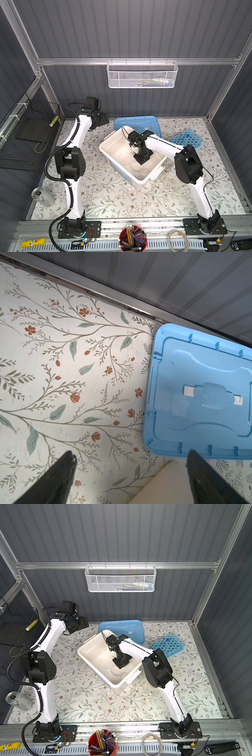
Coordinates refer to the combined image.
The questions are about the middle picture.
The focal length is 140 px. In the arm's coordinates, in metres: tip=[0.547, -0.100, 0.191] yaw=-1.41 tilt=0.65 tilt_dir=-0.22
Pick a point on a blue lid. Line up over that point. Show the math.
Blue lid: pixel (209, 392)
Going straight down, the gripper lands at: (103, 421)
Offset right in the picture: about 0.238 m
Offset up in the picture: about 0.051 m
Picture right, in the arm's axes = (cos(yaw), sin(yaw)) = (cos(-1.41), sin(-1.41)) = (0.160, -0.987)
Picture up, in the arm's axes = (-sin(yaw), cos(yaw)) = (0.987, 0.160)
Move = offset right * picture right + offset up * picture up = 0.238 * (0.160, -0.987) + 0.051 * (0.987, 0.160) = (0.088, -0.227) m
Goal = tip + move = (0.547, -0.100) + (0.088, -0.227) = (0.635, -0.327) m
Distance to move = sqrt(0.088^2 + (-0.227)^2) = 0.243 m
Lined up before moving (within 0.02 m)? 0.243 >= 0.02, so no
